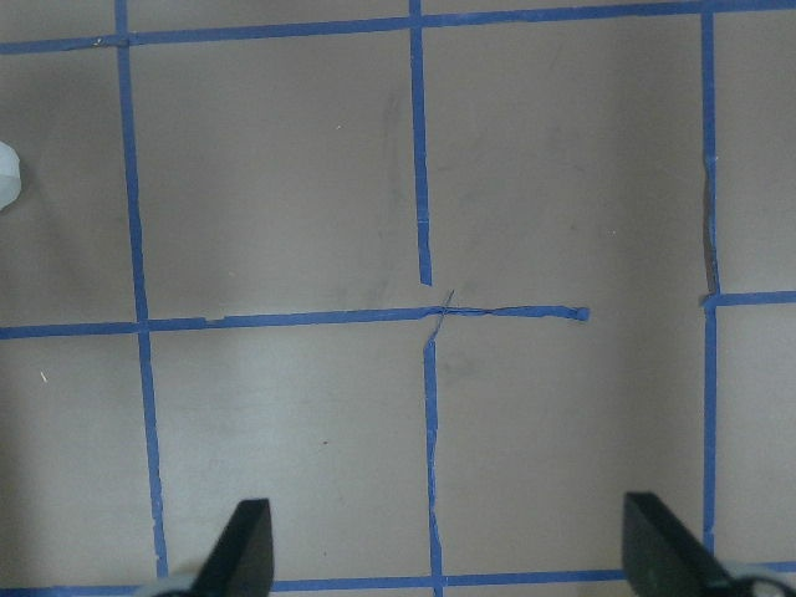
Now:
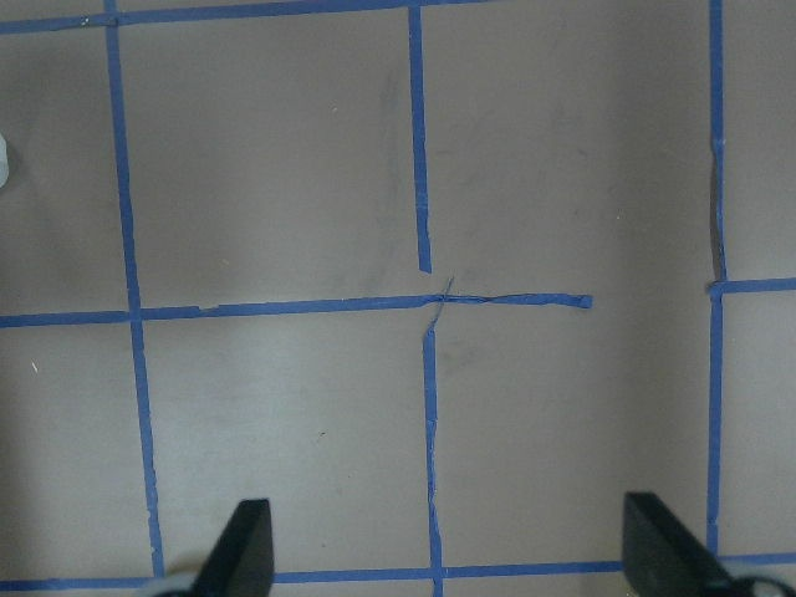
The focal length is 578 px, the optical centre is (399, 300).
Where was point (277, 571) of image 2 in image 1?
[279, 578]
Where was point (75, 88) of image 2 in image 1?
[86, 106]
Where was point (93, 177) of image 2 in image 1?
[103, 192]
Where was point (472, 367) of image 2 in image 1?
[471, 378]
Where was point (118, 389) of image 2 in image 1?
[125, 399]
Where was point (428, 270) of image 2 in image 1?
[429, 283]
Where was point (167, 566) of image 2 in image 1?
[170, 573]
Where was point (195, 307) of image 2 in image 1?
[202, 319]
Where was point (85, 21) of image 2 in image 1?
[97, 42]
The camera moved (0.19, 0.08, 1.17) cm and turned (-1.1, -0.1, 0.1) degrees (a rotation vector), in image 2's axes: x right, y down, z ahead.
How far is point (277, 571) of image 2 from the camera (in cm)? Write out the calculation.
Same point in image 1: (279, 578)
Lens distortion: small
Corrected for the turn = (279, 578) rotated by (1.1, 0.1, -0.1) degrees = (282, 565)
Disparity in y = 565 - 571 = -6 px, too small to triangulate
Depth by eye ≈ 50.8 cm
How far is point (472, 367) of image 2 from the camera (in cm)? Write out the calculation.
Same point in image 1: (471, 378)
Lens distortion: small
Corrected for the turn = (471, 378) rotated by (1.1, 0.1, -0.1) degrees = (472, 367)
Disparity in x = 472 - 472 = 0 px, too small to triangulate
Depth by eye ≈ 48.5 cm
